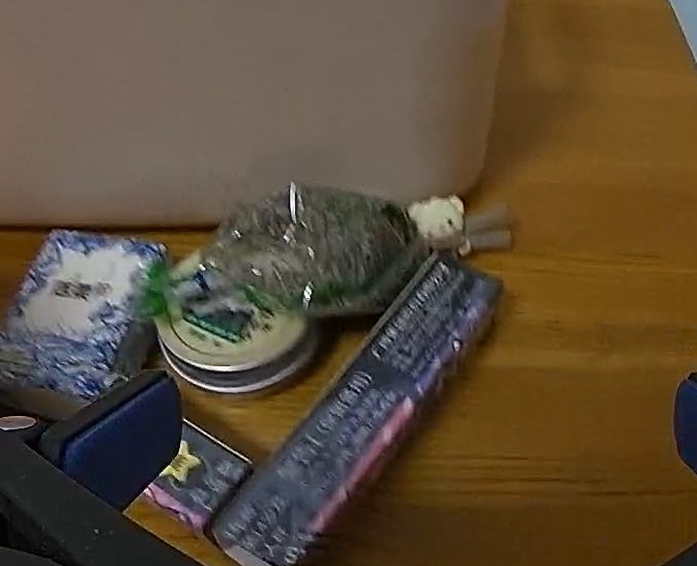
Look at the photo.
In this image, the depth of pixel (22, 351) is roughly 22.8 centimetres.
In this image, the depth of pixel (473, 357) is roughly 24.4 centimetres.
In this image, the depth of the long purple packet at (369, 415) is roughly 20.6 centimetres.
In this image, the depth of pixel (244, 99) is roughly 22.4 centimetres.
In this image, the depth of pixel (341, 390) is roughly 21.2 centimetres.
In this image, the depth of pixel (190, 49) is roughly 20.8 centimetres.
